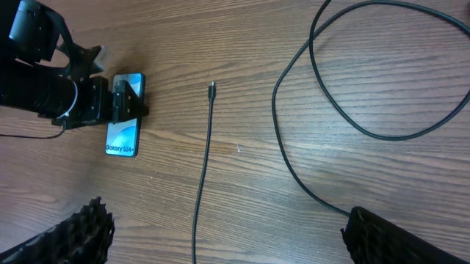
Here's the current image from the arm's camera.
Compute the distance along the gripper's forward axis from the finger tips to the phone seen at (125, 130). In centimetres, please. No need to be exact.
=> 33 cm
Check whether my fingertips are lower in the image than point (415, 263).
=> no
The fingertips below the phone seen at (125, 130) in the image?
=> yes
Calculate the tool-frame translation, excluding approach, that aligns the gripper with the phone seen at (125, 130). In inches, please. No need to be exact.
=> 8 in to the left, then 4 in down
